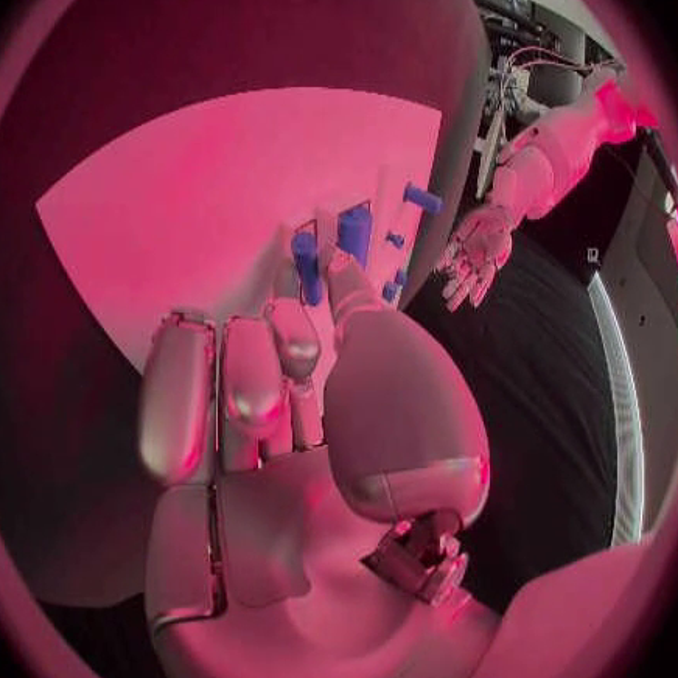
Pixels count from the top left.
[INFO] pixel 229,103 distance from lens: 2.6 inches
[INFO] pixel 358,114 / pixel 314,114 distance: 1.8 inches
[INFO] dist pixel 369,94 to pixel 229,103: 4.6 inches
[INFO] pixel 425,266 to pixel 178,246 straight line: 22.2 inches
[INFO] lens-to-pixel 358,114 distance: 5.0 inches
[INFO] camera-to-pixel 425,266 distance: 21.0 inches
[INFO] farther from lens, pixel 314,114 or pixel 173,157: pixel 314,114
